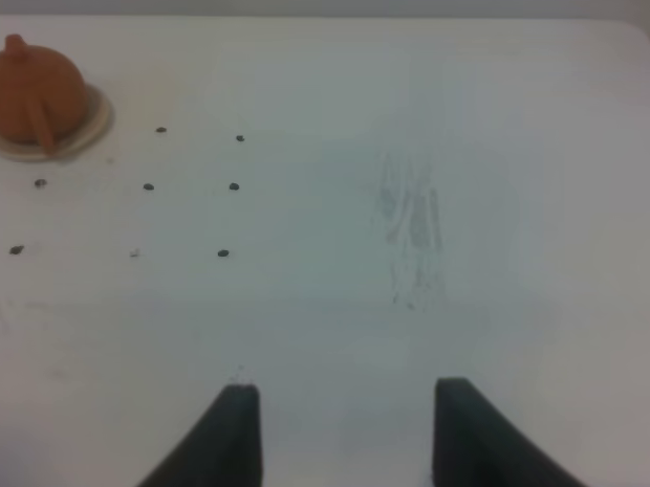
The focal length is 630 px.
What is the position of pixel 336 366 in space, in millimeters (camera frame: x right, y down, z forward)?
(7, 76, 392)

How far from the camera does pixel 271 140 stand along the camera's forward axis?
1.755ft

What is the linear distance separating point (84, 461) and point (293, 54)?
1.378ft

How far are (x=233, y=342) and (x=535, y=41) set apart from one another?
44.9cm

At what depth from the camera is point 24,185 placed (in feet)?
1.62

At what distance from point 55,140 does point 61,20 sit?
20.4 cm

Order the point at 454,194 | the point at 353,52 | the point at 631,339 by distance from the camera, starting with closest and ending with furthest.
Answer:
the point at 631,339, the point at 454,194, the point at 353,52

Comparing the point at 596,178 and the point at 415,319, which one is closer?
the point at 415,319

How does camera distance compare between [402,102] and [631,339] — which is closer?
[631,339]

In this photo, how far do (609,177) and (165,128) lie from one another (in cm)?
36.8

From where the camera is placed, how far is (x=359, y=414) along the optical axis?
0.37 metres

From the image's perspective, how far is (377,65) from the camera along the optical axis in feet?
2.01

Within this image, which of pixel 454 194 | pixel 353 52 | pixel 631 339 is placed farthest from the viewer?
pixel 353 52

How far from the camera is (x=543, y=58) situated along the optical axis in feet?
2.04

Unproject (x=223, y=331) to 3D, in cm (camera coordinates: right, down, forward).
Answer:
(-6.5, 5.7, 40.7)

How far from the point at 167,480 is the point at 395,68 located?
568mm

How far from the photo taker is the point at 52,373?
0.39m

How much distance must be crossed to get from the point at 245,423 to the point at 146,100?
1.698 feet

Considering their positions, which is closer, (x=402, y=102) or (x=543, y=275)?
(x=543, y=275)

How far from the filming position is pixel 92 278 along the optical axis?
1.428ft

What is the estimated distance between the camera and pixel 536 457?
8.8 cm

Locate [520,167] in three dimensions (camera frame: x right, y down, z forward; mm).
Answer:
(158, -62, 517)

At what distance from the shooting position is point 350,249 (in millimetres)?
455
